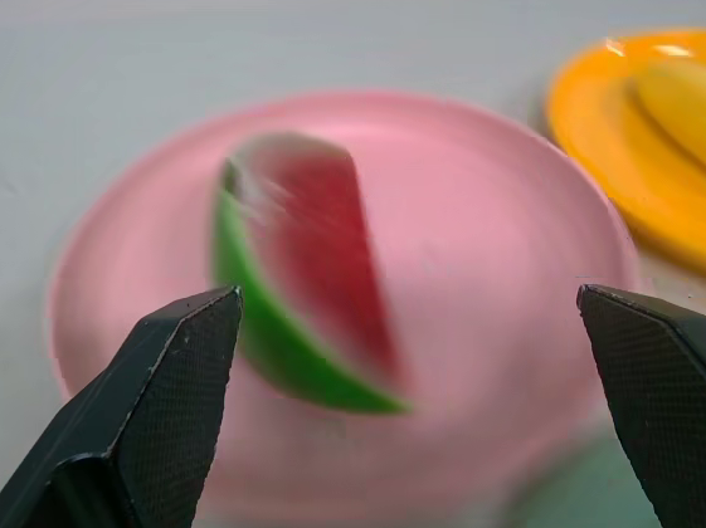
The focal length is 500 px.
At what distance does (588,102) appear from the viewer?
25.9 centimetres

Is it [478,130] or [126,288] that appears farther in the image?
[478,130]

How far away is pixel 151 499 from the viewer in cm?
6.4

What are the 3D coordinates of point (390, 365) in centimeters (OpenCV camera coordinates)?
(1.2, 3.2, 15.6)

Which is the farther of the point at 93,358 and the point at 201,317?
the point at 93,358

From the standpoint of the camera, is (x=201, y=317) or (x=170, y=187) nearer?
(x=201, y=317)

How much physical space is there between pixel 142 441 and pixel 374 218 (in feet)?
0.518

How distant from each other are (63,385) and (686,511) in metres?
0.149

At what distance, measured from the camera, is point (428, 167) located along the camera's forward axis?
231mm

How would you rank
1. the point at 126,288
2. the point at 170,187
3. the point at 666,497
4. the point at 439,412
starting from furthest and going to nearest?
the point at 170,187 > the point at 126,288 > the point at 439,412 > the point at 666,497

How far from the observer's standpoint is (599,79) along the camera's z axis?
27.0 centimetres

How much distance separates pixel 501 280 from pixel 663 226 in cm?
6.8

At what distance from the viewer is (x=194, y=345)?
80 millimetres

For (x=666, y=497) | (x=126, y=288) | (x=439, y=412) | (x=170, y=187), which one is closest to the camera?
(x=666, y=497)

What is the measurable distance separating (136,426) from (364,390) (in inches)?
3.65

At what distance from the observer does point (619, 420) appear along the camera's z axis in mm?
87

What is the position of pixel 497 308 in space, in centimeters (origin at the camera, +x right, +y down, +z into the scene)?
(5.1, 1.6, 17.3)

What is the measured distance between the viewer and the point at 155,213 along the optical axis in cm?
20.8

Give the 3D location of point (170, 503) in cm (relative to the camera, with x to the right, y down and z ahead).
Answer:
(-2.5, 3.4, 6.9)

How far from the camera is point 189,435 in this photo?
0.249 feet

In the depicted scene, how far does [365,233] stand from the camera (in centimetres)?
19.4

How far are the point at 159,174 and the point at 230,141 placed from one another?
0.038 meters

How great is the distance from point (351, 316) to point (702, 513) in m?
0.111
